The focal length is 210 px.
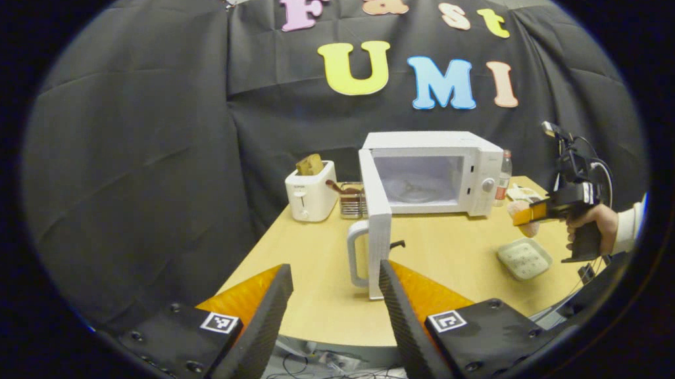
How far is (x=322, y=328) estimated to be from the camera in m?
0.341

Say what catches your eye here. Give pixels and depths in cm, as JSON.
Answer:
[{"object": "microwave", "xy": [432, 171], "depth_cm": 81.7}]

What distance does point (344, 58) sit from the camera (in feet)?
2.683

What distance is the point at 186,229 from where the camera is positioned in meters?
0.686

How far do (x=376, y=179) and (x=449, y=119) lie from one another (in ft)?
2.721

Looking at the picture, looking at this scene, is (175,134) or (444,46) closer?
(175,134)

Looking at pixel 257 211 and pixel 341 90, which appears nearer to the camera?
pixel 341 90

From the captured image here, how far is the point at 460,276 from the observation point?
41.3 centimetres

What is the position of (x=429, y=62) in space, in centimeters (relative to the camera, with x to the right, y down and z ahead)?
(46.9, -72.2, 80.0)

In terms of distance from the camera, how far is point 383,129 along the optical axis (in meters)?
0.992

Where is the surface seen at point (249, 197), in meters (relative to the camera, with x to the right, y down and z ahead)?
(-0.506, 0.056, 1.129)

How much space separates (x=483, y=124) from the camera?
887 millimetres

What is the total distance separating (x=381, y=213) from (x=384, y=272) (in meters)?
0.153

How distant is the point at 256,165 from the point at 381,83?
805 millimetres

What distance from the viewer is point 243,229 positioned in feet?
3.389

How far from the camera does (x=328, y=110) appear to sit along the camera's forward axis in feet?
3.137

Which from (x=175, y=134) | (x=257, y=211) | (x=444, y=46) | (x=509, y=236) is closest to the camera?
(x=509, y=236)

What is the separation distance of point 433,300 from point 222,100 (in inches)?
43.73
